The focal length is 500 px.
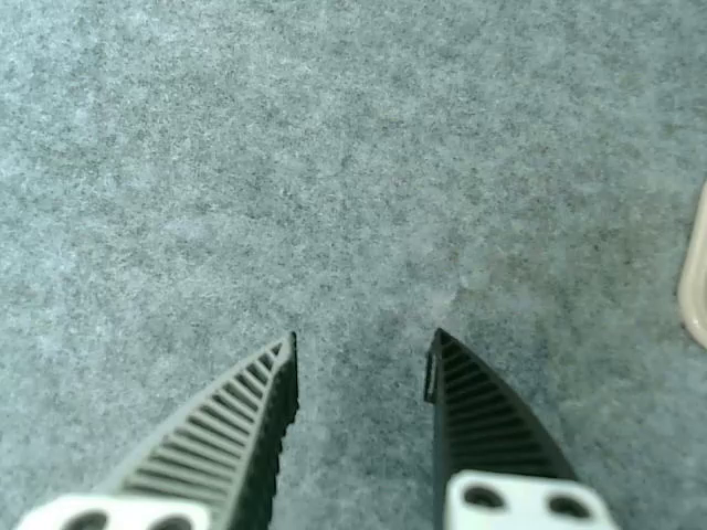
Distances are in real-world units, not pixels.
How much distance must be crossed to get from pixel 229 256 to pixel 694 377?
0.503 ft

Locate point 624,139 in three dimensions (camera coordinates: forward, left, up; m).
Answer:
(0.177, -0.096, 0.045)

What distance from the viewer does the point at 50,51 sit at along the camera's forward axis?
19.2cm

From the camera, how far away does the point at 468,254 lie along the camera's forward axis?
6.57 inches

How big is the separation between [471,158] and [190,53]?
0.370 ft

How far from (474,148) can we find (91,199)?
13.6 cm

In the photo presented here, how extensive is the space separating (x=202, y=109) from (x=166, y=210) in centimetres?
4.0

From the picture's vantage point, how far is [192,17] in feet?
0.64

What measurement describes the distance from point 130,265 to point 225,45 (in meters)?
0.09

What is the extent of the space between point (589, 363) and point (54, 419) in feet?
0.55

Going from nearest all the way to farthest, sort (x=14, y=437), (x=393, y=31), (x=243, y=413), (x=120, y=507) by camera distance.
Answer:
(x=120, y=507) < (x=243, y=413) < (x=14, y=437) < (x=393, y=31)

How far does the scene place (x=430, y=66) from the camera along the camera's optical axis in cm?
18.6

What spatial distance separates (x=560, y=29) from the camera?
0.19 meters

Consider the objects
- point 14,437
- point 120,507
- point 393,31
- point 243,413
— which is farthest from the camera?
point 393,31

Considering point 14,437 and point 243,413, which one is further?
point 14,437

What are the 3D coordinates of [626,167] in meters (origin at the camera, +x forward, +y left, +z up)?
(0.174, -0.095, 0.035)

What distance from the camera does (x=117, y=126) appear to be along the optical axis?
0.599 ft

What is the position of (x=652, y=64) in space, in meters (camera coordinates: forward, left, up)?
(0.184, -0.111, 0.075)

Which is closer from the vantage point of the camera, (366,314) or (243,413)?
(243,413)

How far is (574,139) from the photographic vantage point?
0.18 m

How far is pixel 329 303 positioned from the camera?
164 millimetres

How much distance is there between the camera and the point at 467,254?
16.7 cm

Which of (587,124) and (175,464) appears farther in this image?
(587,124)
